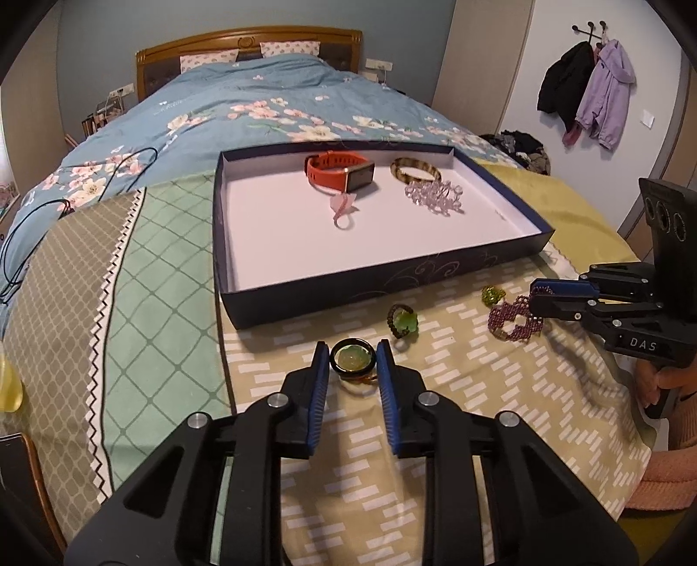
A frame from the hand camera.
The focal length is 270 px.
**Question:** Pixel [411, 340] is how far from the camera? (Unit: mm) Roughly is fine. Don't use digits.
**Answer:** One hundred fifty millimetres.

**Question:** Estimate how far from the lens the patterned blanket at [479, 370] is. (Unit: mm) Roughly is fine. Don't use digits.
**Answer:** One hundred forty-one millimetres.

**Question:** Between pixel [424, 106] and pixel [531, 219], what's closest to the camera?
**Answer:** Pixel [531, 219].

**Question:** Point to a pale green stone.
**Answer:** [353, 359]

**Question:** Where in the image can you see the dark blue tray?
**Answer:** [349, 288]

